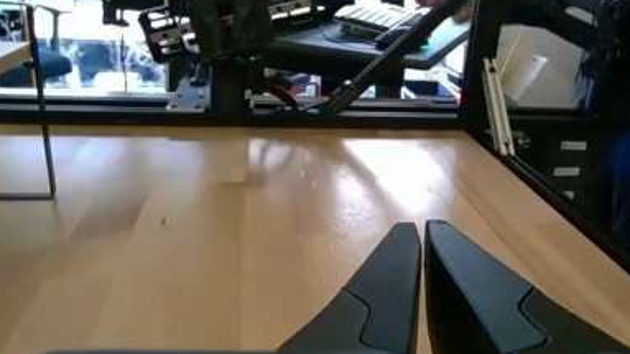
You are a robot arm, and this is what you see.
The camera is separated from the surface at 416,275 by 8 cm.
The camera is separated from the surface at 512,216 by 53 cm.
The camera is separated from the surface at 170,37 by 58 cm.
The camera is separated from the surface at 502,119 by 73 cm.
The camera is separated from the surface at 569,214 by 54 cm.
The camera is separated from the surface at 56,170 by 59 cm.
